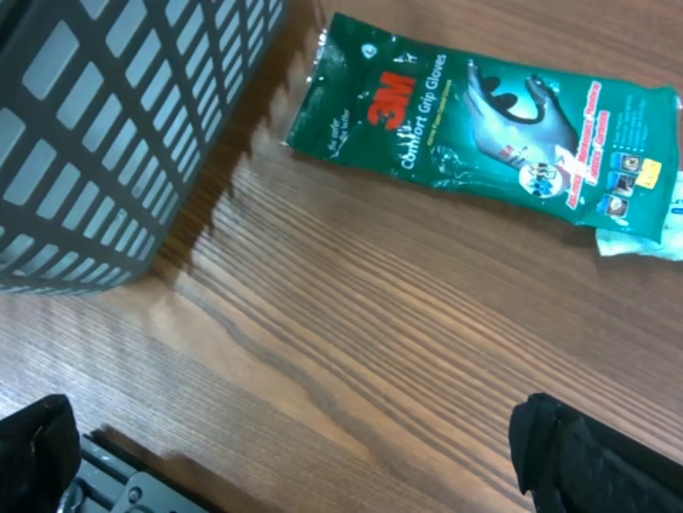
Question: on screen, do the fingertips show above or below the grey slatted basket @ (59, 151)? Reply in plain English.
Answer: In the picture, the fingertips are below the grey slatted basket @ (59, 151).

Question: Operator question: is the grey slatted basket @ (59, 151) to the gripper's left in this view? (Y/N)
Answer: Y

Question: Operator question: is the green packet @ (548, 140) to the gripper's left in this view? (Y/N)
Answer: N

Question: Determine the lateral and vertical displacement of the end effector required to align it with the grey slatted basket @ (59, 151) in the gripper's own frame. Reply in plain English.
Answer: The in-plane displacement from the gripper axis to the grey slatted basket @ (59, 151) amounts to 9.8 cm to the left and 2.9 cm up.

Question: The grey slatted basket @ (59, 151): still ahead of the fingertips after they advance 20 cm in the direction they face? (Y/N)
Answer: N

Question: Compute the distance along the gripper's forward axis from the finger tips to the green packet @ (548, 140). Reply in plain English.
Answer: In the gripper's forward direction, the gap from the tips to the green packet @ (548, 140) measures 30.0 cm.

